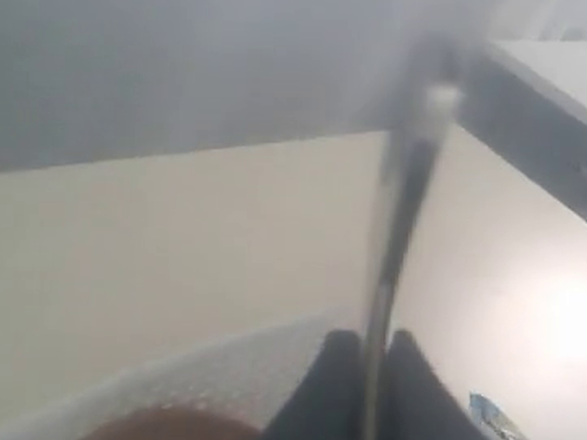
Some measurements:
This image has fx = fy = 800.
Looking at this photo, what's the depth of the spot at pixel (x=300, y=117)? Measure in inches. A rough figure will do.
43
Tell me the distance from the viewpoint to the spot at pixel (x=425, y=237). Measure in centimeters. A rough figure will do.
66
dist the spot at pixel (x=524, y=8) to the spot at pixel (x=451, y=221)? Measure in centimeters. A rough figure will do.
74
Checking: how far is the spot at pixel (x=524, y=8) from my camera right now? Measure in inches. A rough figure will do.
51
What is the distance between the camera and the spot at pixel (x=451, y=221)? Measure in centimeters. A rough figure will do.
70
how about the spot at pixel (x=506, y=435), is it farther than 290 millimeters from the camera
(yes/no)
yes
